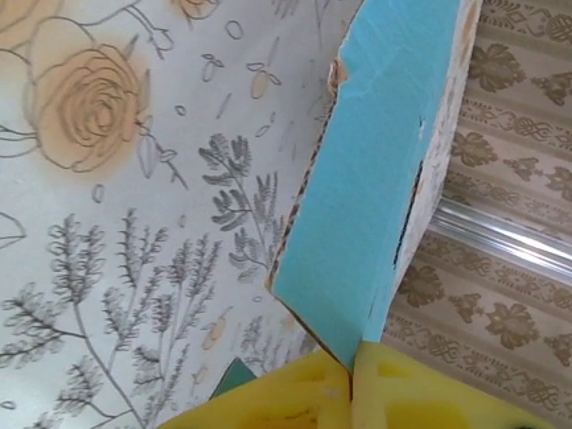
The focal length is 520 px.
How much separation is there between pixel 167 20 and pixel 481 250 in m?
0.711

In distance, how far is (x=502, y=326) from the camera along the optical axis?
683mm

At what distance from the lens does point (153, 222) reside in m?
0.144

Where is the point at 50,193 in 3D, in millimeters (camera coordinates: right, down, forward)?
(-47, -4, 109)

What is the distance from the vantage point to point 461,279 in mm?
730

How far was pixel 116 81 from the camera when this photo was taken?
4.40 inches

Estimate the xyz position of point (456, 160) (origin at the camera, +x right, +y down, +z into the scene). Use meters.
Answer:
(0.234, -0.074, 0.683)

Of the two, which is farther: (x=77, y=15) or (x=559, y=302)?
(x=559, y=302)

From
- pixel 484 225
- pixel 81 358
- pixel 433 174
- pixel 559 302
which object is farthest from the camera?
pixel 484 225

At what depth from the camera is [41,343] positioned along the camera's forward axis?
0.410 ft

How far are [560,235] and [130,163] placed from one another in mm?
710

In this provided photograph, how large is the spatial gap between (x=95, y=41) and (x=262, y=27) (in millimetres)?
61

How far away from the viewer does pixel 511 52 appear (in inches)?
19.70

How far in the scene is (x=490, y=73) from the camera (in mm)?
536

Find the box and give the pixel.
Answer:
(378, 170)

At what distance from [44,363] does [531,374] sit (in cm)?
65.9

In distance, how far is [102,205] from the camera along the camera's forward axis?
0.406ft
